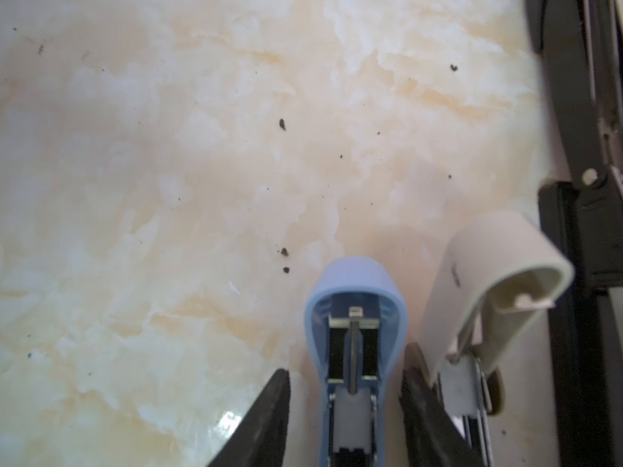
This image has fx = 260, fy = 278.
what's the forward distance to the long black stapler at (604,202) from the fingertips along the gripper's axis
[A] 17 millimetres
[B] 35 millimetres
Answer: [B]
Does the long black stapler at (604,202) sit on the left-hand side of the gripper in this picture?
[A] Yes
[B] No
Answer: [B]
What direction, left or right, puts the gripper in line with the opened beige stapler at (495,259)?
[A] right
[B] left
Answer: [A]
